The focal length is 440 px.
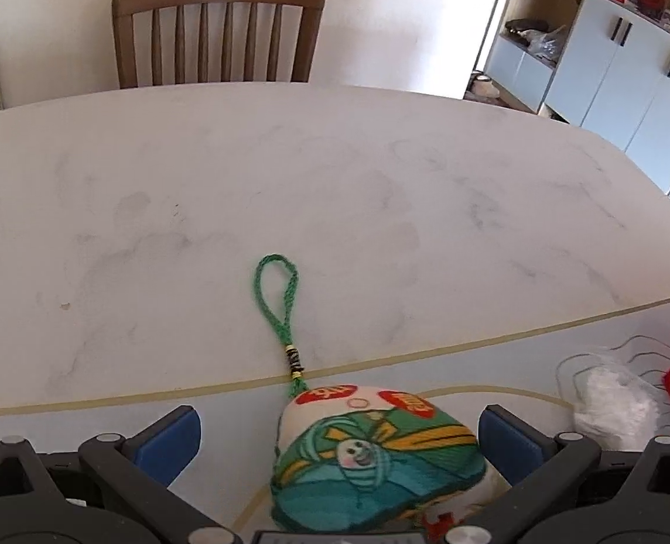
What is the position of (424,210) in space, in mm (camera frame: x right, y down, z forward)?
(60, -41, 287)

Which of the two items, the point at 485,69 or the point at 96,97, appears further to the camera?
the point at 485,69

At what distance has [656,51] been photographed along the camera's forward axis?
149.6cm

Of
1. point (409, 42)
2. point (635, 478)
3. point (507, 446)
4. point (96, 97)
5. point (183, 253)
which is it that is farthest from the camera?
point (409, 42)

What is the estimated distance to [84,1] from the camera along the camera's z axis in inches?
28.65

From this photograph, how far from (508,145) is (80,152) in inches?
14.64

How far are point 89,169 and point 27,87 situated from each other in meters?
0.888

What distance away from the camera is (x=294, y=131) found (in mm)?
330

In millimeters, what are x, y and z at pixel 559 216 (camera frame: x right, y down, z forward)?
(181, -48, 321)

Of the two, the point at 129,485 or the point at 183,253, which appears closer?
the point at 129,485

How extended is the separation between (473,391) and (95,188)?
0.835 ft

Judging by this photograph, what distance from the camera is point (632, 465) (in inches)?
2.87

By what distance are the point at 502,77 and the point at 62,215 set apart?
299.6 centimetres

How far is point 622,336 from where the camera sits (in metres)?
0.240

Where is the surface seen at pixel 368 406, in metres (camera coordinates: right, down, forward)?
(0.011, 0.042, 0.134)

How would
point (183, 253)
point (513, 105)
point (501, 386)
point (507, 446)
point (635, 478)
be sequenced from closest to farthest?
point (635, 478) < point (507, 446) < point (501, 386) < point (183, 253) < point (513, 105)

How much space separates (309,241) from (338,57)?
3.214 ft

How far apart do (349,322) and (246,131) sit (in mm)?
186

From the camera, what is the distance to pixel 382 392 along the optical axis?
5.53 inches

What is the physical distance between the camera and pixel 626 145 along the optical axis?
71.39 inches

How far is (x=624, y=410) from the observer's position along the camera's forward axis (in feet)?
0.558

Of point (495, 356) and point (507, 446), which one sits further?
point (495, 356)

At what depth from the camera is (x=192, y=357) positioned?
184 mm
